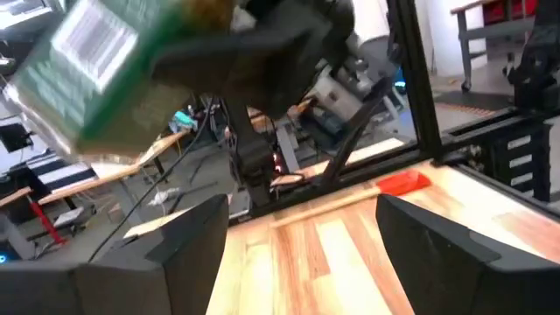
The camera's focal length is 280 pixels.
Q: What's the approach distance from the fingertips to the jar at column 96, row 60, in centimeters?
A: 1.0 centimeters
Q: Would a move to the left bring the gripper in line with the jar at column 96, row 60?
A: Yes
